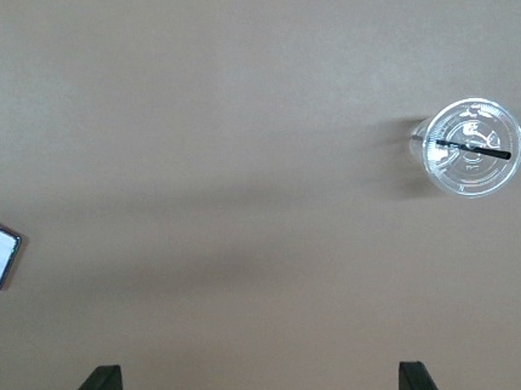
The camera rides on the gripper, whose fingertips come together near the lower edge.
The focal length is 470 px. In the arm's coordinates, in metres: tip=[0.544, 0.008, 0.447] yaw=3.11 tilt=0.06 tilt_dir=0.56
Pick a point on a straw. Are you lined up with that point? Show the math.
Straw: pixel (470, 148)
Spot straight below the gripper: (296, 195)
Offset right in the picture ≈ 0.175 m
Offset up in the picture ≈ 0.065 m
Picture right, in the arm's axes = (cos(yaw), sin(yaw)) = (cos(3.11), sin(3.11)) = (-1.000, 0.032)
Picture up, in the arm's axes = (-sin(yaw), cos(yaw)) = (-0.032, -1.000)
Move = offset right * picture right + offset up * picture up = 0.175 * (-1.000, 0.032) + 0.065 * (-0.032, -1.000) = (-0.177, -0.059) m
Goal = tip + move = (0.544, 0.008) + (-0.177, -0.059) = (0.367, -0.051) m
Length of the move = sqrt((-0.177)^2 + (-0.059)^2) = 0.187 m
Lined up (within 0.02 m)? 0.187 >= 0.02, so no
